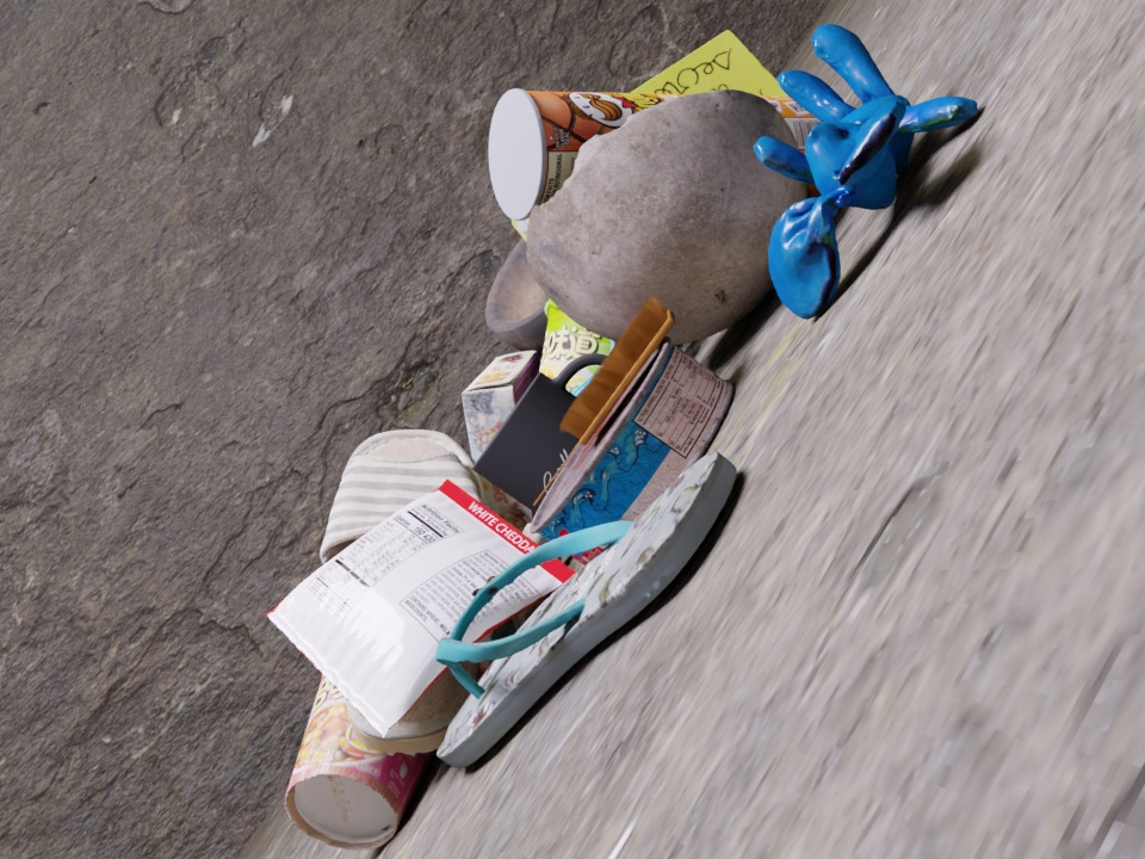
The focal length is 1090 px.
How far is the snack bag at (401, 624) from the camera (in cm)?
65.1
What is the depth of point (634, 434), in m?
0.575
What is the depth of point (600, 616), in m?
0.494
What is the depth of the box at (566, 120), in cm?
84.7
